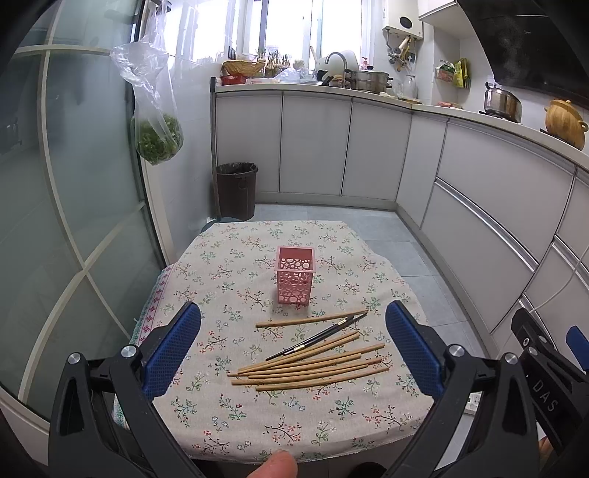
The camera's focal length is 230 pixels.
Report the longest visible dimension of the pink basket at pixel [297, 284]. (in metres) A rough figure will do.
Along its longest axis, the pink basket at pixel [297, 284] measures 0.12 metres.

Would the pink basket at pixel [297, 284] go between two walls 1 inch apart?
Nope.

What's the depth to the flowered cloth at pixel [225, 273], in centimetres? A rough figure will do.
From where the picture was taken, the flowered cloth at pixel [225, 273] is about 55 centimetres away.

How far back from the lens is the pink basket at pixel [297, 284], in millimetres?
From the lens, the pink basket at pixel [297, 284] is about 446 millimetres away.

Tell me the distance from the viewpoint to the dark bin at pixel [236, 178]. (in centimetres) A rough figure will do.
The dark bin at pixel [236, 178] is at a depth of 112 centimetres.

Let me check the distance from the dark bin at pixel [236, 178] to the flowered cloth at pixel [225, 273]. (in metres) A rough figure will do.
Taking depth into account, the dark bin at pixel [236, 178] and the flowered cloth at pixel [225, 273] are 0.72 metres apart.

